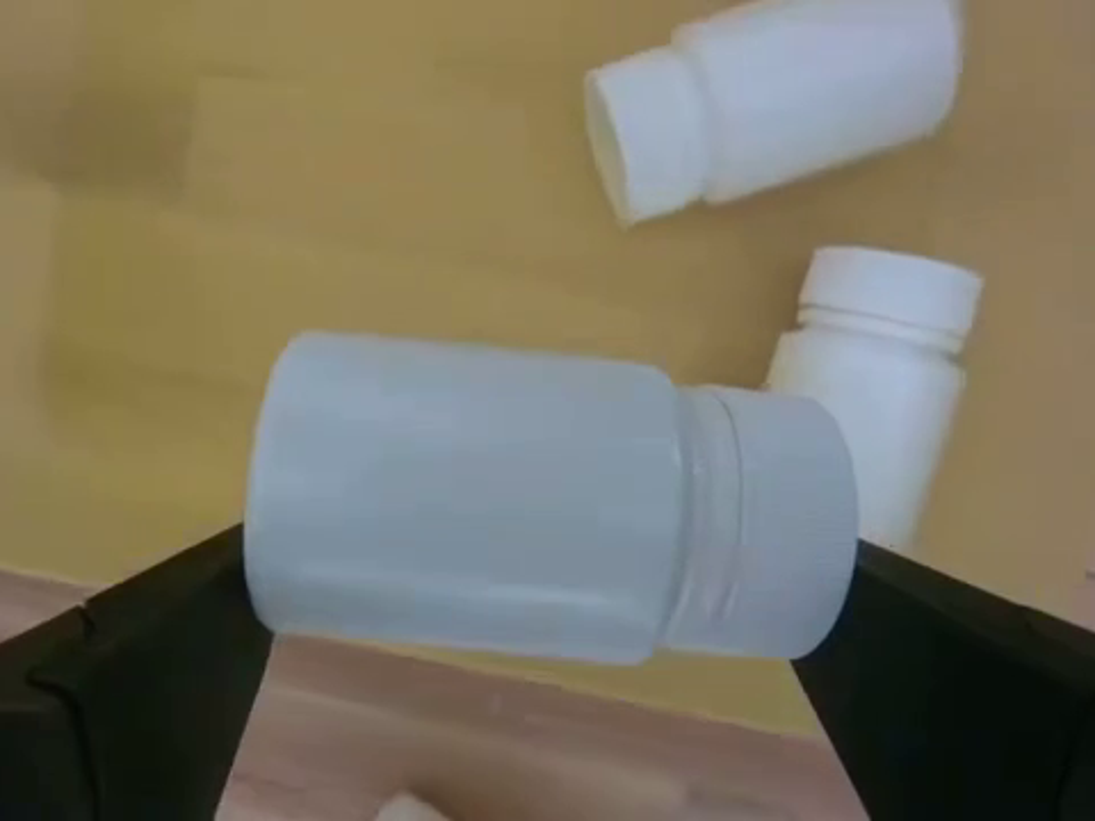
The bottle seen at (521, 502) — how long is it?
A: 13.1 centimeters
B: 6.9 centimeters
B
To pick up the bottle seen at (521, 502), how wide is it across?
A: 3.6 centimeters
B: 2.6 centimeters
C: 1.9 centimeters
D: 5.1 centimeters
A
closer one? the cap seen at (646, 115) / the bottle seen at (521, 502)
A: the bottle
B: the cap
A
